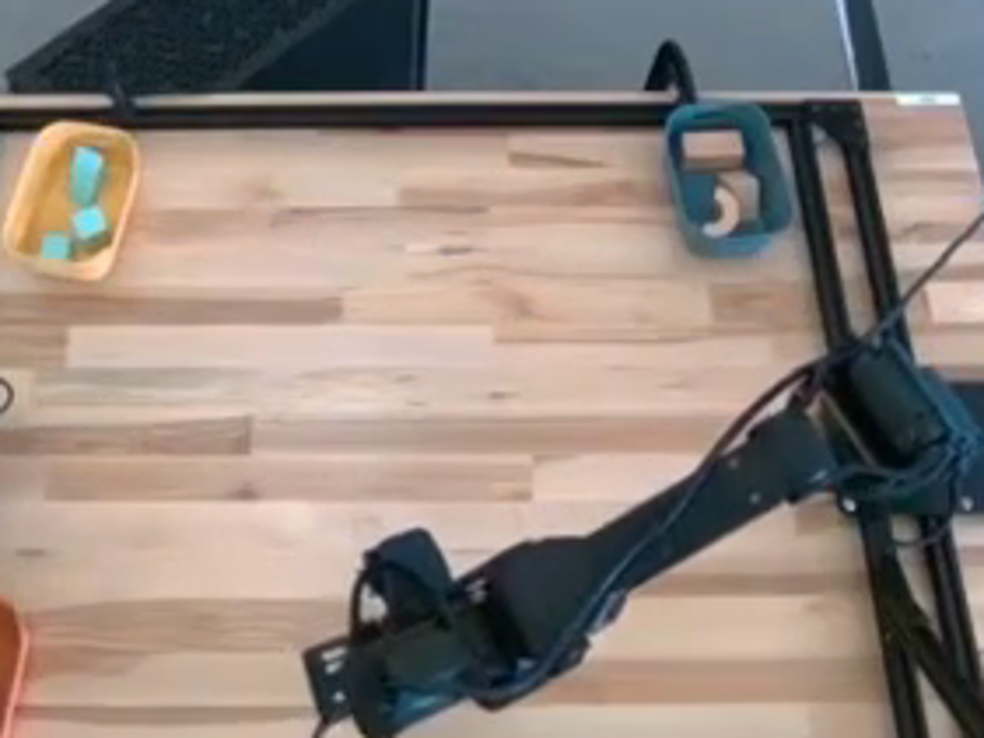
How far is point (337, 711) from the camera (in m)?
0.783
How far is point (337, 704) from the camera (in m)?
0.785
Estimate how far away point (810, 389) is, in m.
0.674
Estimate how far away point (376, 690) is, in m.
0.705
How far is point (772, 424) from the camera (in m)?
0.657
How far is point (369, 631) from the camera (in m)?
0.848
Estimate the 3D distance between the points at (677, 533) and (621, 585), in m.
0.047
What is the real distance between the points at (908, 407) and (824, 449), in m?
0.068
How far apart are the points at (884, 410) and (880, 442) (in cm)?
2.0
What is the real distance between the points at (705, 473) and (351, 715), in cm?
31.3
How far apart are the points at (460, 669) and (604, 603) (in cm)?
10.6
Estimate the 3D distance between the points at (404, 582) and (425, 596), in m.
0.018
